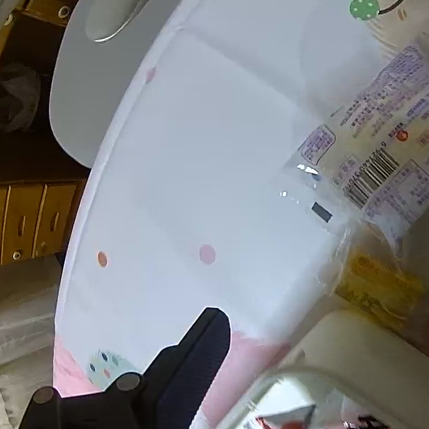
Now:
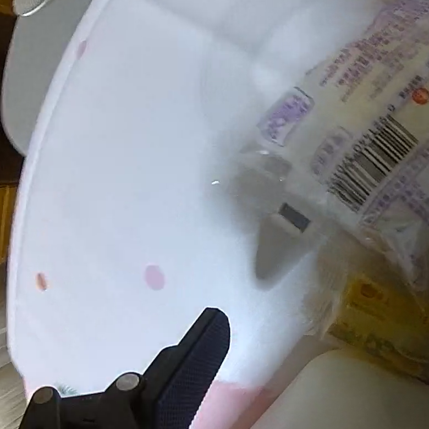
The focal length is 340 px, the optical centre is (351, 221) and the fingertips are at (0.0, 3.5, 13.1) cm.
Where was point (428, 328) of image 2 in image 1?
[405, 291]
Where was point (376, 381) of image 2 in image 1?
[369, 337]
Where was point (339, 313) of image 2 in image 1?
[343, 277]
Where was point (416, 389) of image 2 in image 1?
[400, 346]
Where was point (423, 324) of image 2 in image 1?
[402, 288]
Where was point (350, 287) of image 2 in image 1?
[351, 258]
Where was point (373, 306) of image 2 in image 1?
[366, 273]
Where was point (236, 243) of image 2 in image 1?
[277, 229]
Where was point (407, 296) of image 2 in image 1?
[392, 265]
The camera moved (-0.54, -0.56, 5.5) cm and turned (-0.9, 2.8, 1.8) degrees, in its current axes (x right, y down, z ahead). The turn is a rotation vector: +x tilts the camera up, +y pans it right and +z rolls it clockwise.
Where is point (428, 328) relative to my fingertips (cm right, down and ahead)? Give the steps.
Match in image 1: (405, 291)
Lens distortion: small
Corrected for the turn = (405, 291) rotated by (0.9, -2.8, -1.8) degrees = (390, 284)
Disparity in y = 284 - 328 = -44 px
Pixels from centre = 284 - 221 = 63 px
Depth = (focal length * move down - pixels from centre * move ahead) / disparity = (340 * (-0.56) - 63 * 5.5) / (-44) = (-190.4 - 346.5) / (-44) = -536.9 / (-44) = 12.2 cm
Right of the camera ≈ 2.9 cm
Down from the camera ≈ 4.0 cm
Offset = (right, down, depth) - fingertips = (2.9, 4.0, 12.2) - (0.0, 3.5, 13.1) = (2.9, 0.5, -0.9) cm
If I closed now, would that point be between the fingertips? maybe
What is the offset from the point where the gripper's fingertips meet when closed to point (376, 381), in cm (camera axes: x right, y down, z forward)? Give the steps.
Match in image 1: (369, 337)
Lens distortion: too large to triangulate
Depth by eye ≈ 11.2 cm
Right of the camera ≈ 0.9 cm
Down from the camera ≈ 5.7 cm
Offset = (right, down, depth) - fingertips = (0.9, 5.7, 11.2) - (0.0, 3.5, 13.1) = (0.9, 2.2, -1.9) cm
If I closed now, would that point be between the fingertips? maybe
